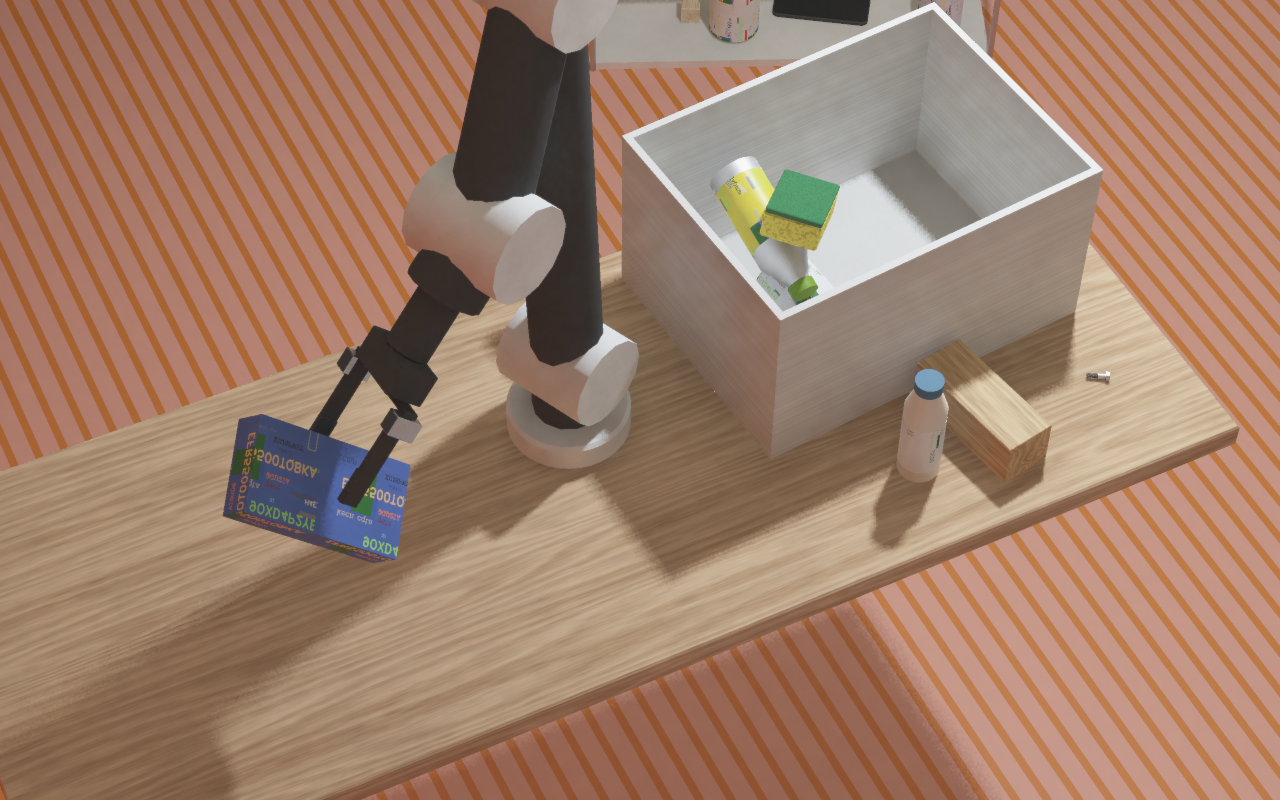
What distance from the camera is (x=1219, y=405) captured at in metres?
2.905

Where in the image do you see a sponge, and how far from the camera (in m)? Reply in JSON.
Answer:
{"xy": [799, 210], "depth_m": 2.821}

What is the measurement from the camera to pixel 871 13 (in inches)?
179.39

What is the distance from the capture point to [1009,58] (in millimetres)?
4510

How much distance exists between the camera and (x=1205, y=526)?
3.893m

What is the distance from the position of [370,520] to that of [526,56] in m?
0.472

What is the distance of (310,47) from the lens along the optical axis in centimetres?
451.5

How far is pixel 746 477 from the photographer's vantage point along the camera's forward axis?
2.839m

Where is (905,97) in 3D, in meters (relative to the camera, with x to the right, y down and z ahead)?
(0.298, -0.340, 3.061)

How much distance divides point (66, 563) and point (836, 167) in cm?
96.4

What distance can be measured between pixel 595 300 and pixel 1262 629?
147.1 cm

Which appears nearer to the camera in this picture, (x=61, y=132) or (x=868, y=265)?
(x=868, y=265)

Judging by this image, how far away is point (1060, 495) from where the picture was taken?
111.28 inches

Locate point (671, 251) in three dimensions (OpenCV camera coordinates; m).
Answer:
(0.033, -0.156, 2.859)

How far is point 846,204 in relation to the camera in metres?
3.087

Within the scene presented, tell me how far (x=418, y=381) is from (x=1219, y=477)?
182.1 centimetres

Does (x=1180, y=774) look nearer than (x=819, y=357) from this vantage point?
No

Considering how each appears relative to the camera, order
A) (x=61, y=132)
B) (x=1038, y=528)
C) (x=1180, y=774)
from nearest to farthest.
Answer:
(x=1180, y=774), (x=1038, y=528), (x=61, y=132)
